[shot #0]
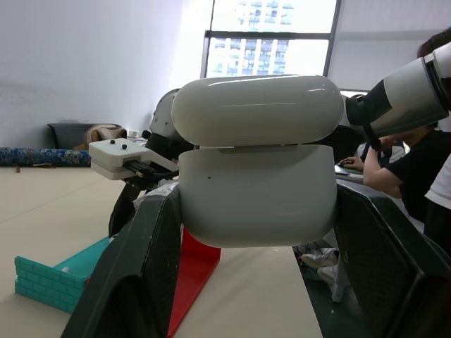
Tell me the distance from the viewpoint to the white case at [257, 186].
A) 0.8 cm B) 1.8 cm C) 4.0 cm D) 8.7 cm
D
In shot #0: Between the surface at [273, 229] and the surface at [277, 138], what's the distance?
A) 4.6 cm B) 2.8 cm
B
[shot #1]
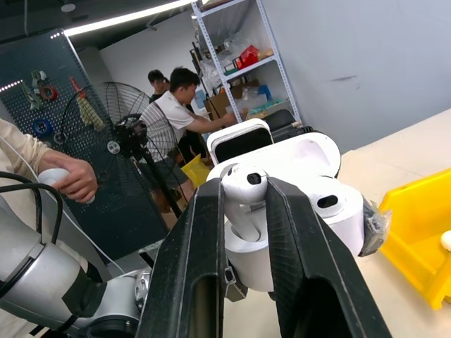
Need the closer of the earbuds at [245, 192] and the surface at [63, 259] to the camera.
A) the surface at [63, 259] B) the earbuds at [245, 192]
B
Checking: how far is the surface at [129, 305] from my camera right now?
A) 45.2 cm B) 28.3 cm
B
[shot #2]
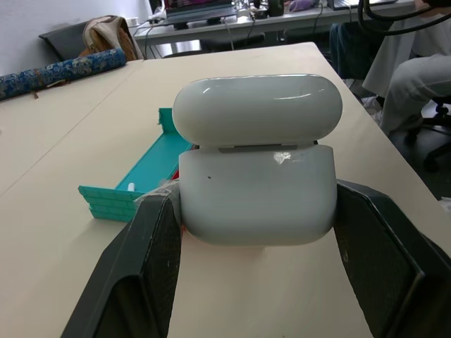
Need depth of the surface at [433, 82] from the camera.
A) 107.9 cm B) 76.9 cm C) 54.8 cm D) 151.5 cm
A
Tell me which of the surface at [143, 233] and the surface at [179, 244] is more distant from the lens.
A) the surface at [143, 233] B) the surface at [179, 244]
B
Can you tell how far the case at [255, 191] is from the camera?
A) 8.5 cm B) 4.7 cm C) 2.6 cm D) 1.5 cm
A
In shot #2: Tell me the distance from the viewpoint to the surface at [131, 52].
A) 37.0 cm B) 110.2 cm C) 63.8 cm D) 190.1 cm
B
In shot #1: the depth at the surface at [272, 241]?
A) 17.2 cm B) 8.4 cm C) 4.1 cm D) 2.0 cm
B
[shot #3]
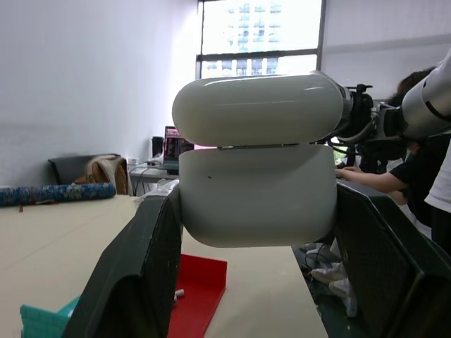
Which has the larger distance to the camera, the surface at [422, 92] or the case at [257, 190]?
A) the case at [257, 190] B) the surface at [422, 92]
B
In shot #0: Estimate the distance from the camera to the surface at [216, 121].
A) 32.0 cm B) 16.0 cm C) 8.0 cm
C
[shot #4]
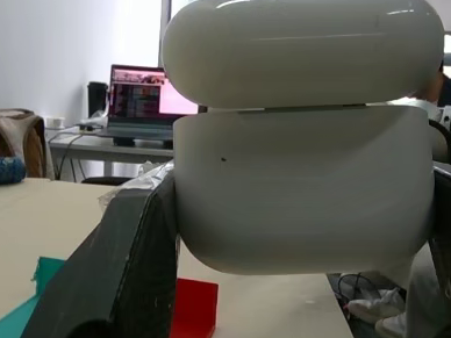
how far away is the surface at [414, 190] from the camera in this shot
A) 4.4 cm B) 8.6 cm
B
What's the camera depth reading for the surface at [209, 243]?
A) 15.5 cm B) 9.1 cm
B
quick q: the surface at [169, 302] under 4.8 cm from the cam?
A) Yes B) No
B
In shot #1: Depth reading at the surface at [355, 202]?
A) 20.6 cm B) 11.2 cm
B
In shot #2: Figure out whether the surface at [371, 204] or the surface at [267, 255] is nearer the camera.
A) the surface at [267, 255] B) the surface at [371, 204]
B
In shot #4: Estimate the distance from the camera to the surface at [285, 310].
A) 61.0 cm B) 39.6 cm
B
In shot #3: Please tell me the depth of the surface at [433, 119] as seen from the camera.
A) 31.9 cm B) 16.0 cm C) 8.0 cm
A
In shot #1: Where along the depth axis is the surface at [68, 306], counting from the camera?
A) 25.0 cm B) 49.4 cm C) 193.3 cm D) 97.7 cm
A
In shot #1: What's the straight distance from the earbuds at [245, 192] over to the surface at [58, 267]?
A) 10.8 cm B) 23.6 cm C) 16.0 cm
B
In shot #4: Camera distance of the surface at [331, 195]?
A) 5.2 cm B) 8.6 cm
B
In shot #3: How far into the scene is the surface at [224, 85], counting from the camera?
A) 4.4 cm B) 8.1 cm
B
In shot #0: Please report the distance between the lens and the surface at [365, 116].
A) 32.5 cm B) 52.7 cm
A
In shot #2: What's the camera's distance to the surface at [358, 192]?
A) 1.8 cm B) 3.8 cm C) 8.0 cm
C
